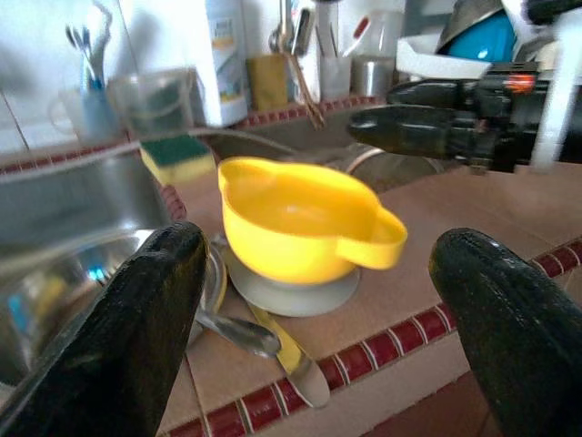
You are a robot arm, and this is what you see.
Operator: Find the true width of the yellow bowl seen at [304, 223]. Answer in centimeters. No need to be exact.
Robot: 11 centimeters.
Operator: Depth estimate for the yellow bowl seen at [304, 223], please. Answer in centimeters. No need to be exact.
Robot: 28 centimeters.
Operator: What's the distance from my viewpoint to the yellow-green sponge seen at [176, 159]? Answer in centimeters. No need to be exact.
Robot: 43 centimeters.
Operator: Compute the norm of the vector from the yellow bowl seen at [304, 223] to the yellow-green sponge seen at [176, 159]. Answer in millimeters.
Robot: 222 millimeters.
